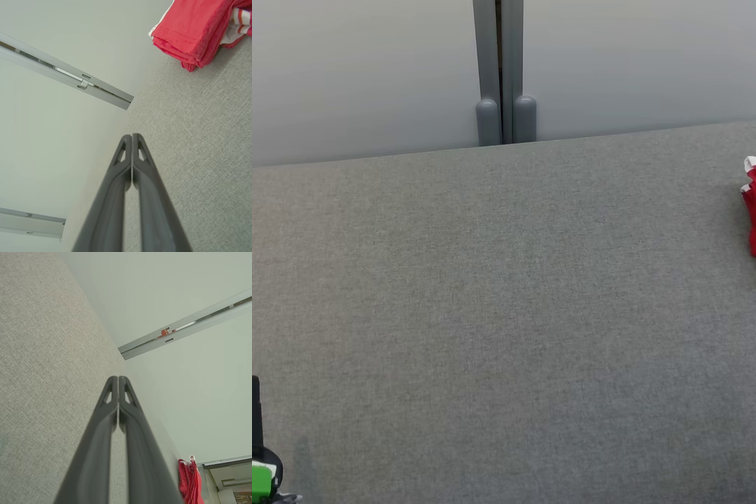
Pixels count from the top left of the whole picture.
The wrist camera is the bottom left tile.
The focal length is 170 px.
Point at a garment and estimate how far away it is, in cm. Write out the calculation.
Location: (189, 479)
Endpoints: (179, 481), (201, 479)
Apparent size = √((201 − 179)² + (481 − 479)²) = 22 px
Physical size ≈ 6.3 cm
Depth = focal length × physical size ÷ apparent size = 170 × 6.3 ÷ 22 = 48.7 cm
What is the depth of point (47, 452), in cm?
17.2
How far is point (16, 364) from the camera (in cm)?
17.3
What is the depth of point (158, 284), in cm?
62.5
